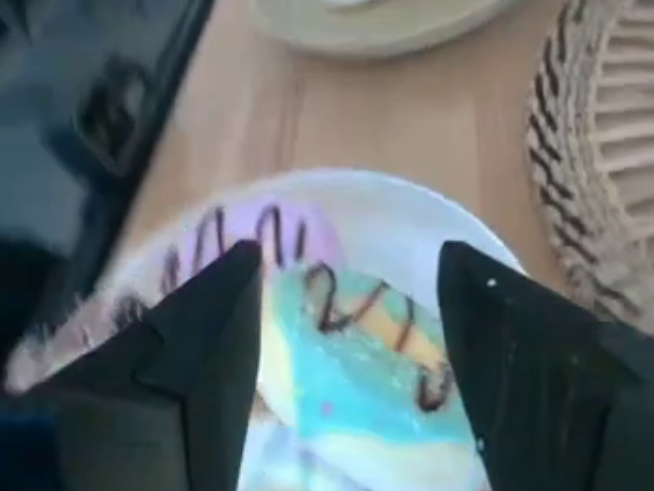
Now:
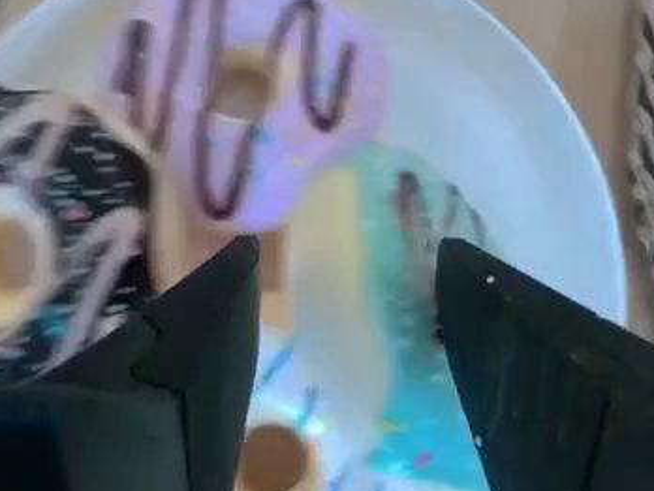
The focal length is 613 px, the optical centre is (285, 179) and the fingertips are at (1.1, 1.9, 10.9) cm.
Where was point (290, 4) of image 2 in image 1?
[262, 213]
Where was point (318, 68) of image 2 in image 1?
[283, 243]
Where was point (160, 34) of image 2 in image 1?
[186, 259]
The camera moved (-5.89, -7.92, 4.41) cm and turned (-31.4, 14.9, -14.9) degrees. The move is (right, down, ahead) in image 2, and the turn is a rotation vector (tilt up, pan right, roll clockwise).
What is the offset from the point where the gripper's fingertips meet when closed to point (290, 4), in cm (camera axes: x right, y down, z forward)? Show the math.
In image 1: (262, 213)
Lens distortion: small
Corrected for the turn = (262, 213) rotated by (31.4, -14.9, 14.9) degrees = (120, -189)
Disparity in y = -189 - 4 = -193 px
Pixels from centre = -189 - 179 = -368 px
Depth = (focal length · move down - pixels from centre · move ahead) / disparity = (613 · (-7.92) - (-368) · 4.41) / (-193) = (-4854.96 - (-1622.88)) / (-193) = -3232.08 / (-193) = 16.7 cm
Right of the camera = (x - centre x) · depth / focal length = (290 - 285) · 16.7 / 613 = 0.1 cm
Down from the camera = (y - centre y) · depth / focal length = (4 - 179) · 16.7 / 613 = -4.8 cm
From the fingertips = (right, down, depth) - fingertips = (0.1, -4.8, 16.7) - (1.1, 1.9, 10.9) = (-1.0, -6.7, 5.8) cm
Between the fingers? no
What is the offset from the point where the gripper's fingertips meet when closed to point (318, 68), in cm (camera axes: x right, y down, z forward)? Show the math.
In image 1: (283, 243)
Lens distortion: small
Corrected for the turn = (283, 243) rotated by (31.4, -14.9, 14.9) degrees = (138, -142)
Disparity in y = -142 - 68 = -210 px
Pixels from centre = -142 - 179 = -321 px
Depth = (focal length · move down - pixels from centre · move ahead) / disparity = (613 · (-7.92) - (-321) · 4.41) / (-210) = (-4854.96 - (-1415.61)) / (-210) = -3439.35 / (-210) = 16.4 cm
Right of the camera = (x - centre x) · depth / focal length = (318 - 285) · 16.4 / 613 = 0.9 cm
Down from the camera = (y - centre y) · depth / focal length = (68 - 179) · 16.4 / 613 = -3.0 cm
From the fingertips = (right, down, depth) - fingertips = (0.9, -3.0, 16.4) - (1.1, 1.9, 10.9) = (-0.2, -4.9, 5.5) cm
Between the fingers? no
